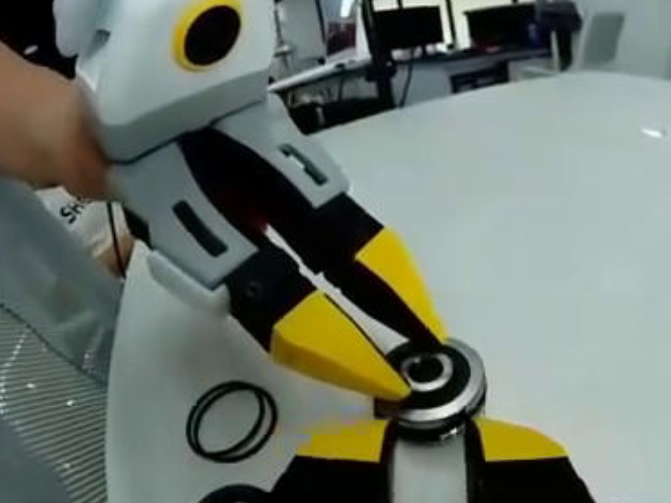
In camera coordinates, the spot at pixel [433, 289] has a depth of 20.4 centimetres.
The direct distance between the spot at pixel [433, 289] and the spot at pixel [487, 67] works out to 211.7 centimetres.
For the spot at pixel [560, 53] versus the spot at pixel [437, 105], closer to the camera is the spot at pixel [437, 105].
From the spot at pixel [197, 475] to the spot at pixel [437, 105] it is 70.0 centimetres.
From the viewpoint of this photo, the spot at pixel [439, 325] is 13.6 centimetres away.
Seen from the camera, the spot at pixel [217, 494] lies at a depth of 10.9 centimetres.
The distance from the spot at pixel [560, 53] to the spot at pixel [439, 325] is 261.9 centimetres.
